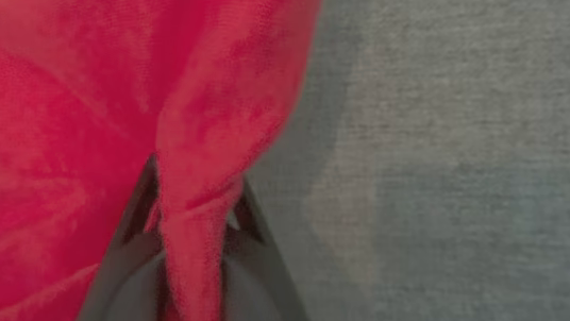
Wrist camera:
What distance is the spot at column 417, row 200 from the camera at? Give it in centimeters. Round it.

about 12 cm

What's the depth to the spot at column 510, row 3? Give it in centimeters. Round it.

about 11 cm

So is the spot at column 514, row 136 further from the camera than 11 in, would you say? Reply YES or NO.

NO

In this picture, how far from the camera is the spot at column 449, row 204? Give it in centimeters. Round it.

about 12 cm

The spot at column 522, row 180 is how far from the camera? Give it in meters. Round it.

about 0.12 m

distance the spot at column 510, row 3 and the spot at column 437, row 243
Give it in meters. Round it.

about 0.05 m

